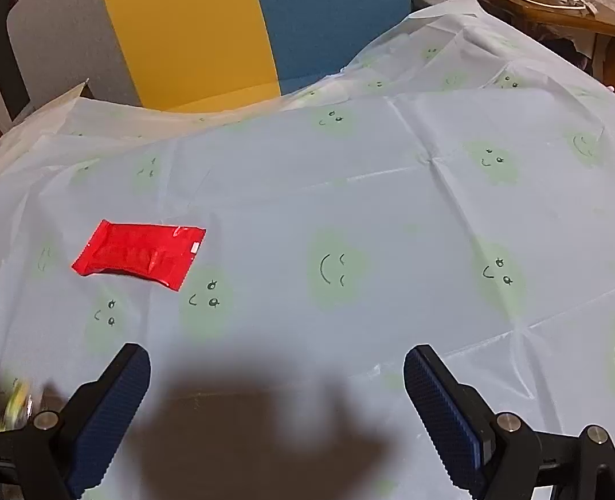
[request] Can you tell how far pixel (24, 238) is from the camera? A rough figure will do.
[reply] 0.33 m.
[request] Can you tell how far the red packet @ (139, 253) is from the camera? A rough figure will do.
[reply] 0.27 m.
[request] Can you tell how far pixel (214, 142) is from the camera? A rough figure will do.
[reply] 0.36 m.
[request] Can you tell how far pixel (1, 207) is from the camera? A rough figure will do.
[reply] 0.39 m.
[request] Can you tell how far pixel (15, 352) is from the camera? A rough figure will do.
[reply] 0.24 m.
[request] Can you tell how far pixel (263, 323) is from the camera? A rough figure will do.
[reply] 0.23 m.
